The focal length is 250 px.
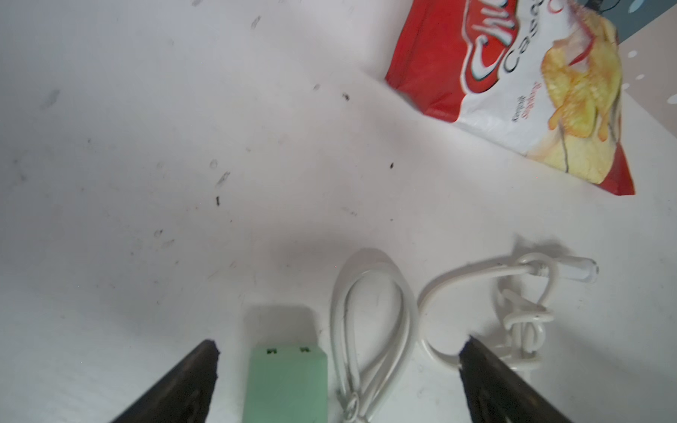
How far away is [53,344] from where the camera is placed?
0.122m

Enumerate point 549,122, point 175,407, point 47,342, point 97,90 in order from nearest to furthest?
point 175,407 < point 47,342 < point 97,90 < point 549,122

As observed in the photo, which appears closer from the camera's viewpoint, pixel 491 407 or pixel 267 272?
pixel 491 407

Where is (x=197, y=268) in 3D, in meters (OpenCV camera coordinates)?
(-0.081, 0.030, 0.146)

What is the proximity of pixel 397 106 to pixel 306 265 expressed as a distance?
0.143 metres

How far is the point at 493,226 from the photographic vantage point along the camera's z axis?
217 mm

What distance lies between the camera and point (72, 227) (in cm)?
13.2

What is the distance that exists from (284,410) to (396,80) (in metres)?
0.192

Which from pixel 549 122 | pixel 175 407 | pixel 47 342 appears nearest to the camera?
pixel 175 407

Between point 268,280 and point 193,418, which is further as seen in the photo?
point 268,280

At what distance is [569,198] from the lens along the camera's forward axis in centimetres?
25.4

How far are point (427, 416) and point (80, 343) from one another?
0.201 meters

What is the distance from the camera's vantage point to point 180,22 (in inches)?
6.72

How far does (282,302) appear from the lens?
0.510 feet

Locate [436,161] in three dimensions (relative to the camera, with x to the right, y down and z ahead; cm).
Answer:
(8.3, -3.9, 21.3)

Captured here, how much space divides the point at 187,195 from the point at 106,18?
0.119 metres

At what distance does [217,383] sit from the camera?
138 millimetres

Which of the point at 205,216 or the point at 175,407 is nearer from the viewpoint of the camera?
the point at 175,407

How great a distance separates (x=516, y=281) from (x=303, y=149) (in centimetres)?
20.2

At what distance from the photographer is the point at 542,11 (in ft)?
0.658

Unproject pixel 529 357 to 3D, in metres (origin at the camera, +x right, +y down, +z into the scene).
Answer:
(0.133, 0.095, 0.178)

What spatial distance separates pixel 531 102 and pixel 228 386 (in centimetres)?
29.1

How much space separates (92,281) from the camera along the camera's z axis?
13.1 cm
